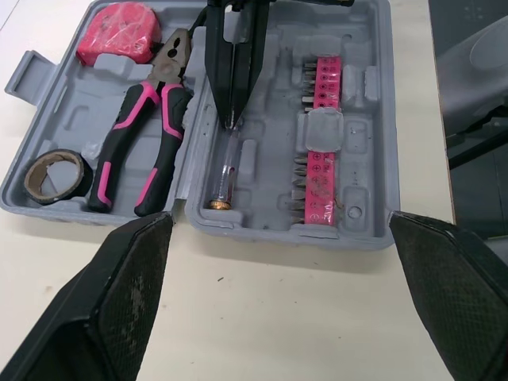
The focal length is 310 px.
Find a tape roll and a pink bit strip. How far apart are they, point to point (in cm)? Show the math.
Tape roll: at (36, 175), depth ≈ 21.3 cm
Pink bit strip: at (148, 91), depth ≈ 22.0 cm
Offset in the image plane ≈ 9.6 cm
Depth offset = 22.0 - 21.3 = 0.7 cm
Total distance = √(offset in the image plane² + depth offset²) = √(9.6² + 0.7²) = 9.6 cm
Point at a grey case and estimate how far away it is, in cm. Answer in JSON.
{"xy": [78, 98], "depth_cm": 24.6}
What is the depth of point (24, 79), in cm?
22.3
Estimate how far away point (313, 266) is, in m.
0.18
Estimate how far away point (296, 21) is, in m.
0.25
